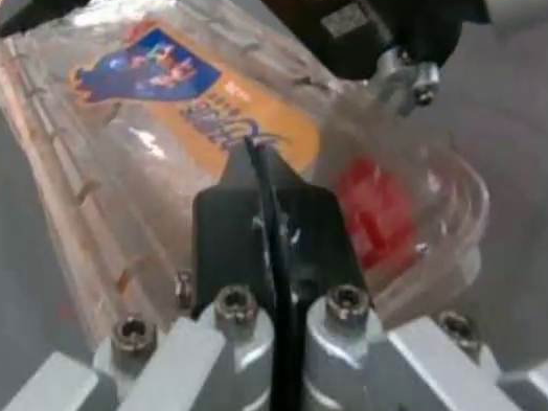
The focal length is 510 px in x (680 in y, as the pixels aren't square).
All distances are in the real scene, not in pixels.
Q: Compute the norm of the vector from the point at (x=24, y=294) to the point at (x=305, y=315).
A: 123 mm.
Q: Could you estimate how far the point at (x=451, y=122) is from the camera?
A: 244 mm.
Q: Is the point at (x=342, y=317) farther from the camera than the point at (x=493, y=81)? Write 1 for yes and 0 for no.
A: 0
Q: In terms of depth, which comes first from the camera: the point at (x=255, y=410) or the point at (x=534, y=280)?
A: The point at (x=255, y=410).
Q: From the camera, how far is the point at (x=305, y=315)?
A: 95 mm.
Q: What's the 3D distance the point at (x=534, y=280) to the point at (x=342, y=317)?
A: 119 mm.
